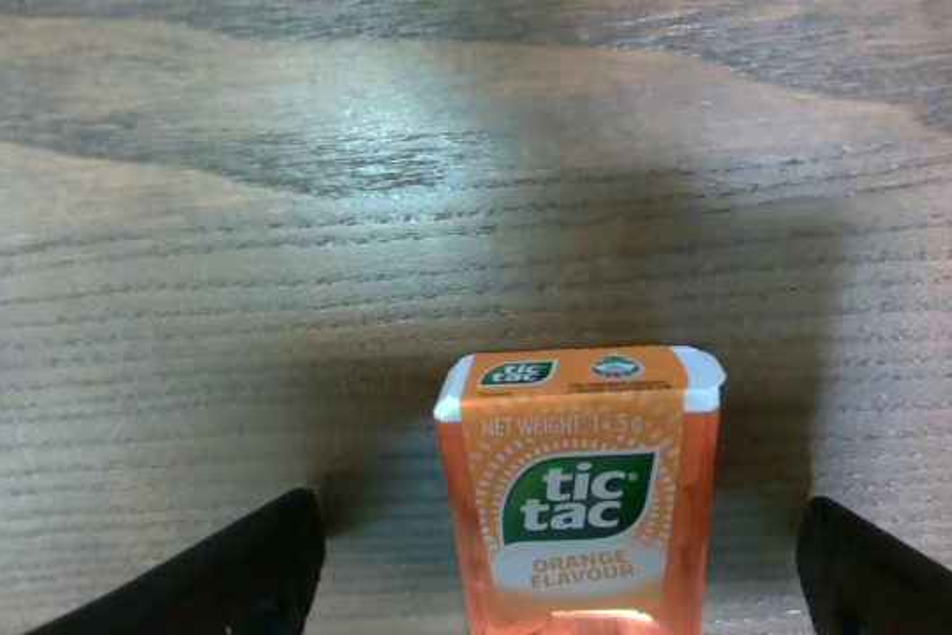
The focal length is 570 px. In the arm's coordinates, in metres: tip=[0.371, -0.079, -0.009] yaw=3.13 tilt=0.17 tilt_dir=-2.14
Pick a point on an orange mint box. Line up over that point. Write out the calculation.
Orange mint box: pixel (580, 485)
Spot straight below the gripper: (549, 530)
Error right in the image ≈ 0.004 m
Error up in the image ≈ 0.016 m
Image right, in the arm's axes = (cos(yaw), sin(yaw)) = (cos(3.13), sin(3.13)) = (-1.000, 0.012)
Image up, in the arm's axes = (-sin(yaw), cos(yaw)) = (-0.012, -1.000)
Move = error right * image right + error up * image up = 0.004 * (-1.000, 0.012) + 0.016 * (-0.012, -1.000) = (-0.004, -0.016) m
New position = tip + move = (0.371, -0.079) + (-0.004, -0.016) = (0.367, -0.095) m
Length of the move = sqrt((-0.004)^2 + (-0.016)^2) = 0.016 m
Lined up to begin with (within 0.02 m)? 0.016 < 0.02, so yes
